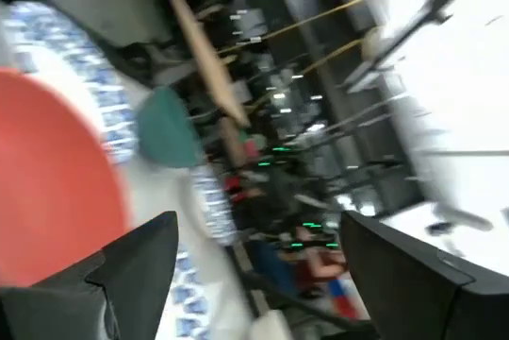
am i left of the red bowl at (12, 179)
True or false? False
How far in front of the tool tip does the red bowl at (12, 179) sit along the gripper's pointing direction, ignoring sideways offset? 0.12 m
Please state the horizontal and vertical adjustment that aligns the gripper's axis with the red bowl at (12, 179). Left 0.18 m, down 0.03 m
